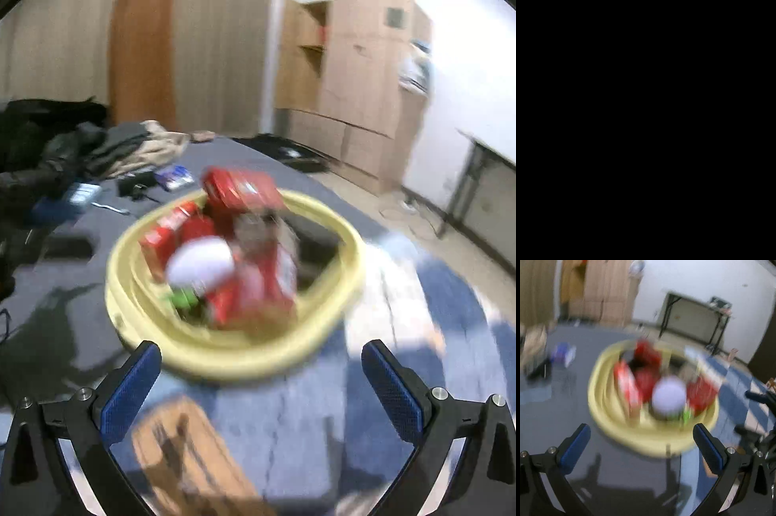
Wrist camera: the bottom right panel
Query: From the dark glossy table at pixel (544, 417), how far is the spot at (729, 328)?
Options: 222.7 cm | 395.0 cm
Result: 222.7 cm
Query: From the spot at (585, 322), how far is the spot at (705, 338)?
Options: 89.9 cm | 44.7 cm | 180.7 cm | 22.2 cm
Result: 180.7 cm
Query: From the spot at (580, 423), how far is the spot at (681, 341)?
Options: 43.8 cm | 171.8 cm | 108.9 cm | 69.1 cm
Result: 171.8 cm
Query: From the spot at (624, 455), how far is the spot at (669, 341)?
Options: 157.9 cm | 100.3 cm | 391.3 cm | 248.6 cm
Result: 157.9 cm
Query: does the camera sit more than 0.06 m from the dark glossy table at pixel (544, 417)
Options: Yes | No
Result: Yes
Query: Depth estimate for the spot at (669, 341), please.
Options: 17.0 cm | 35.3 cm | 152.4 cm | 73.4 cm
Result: 152.4 cm
